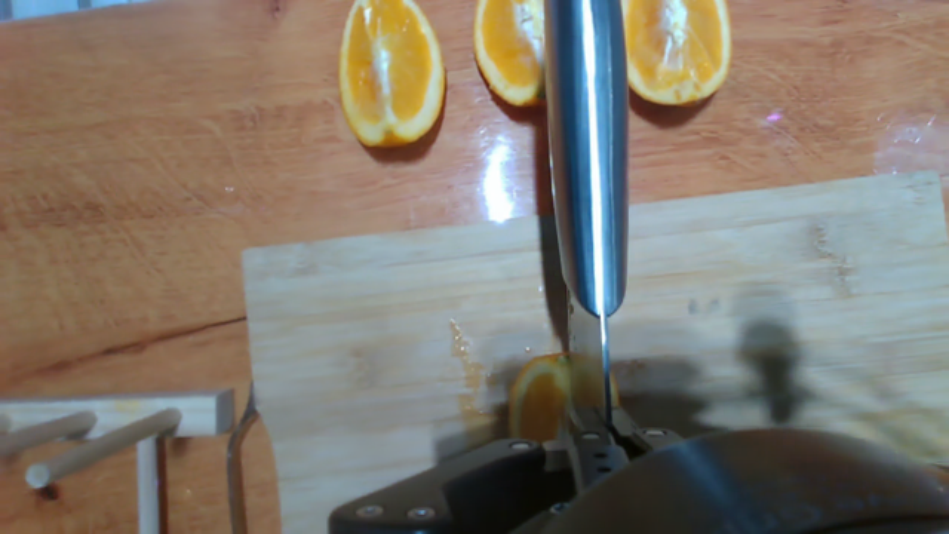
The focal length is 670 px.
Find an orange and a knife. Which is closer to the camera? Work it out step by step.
Orange: pixel (390, 54), depth ≈ 30.8 cm
Knife: pixel (584, 42), depth ≈ 20.1 cm
Comparison: 20.1 < 30.8
Answer: knife
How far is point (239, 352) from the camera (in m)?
0.34
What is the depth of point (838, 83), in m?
0.33
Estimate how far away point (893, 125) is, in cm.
32.9
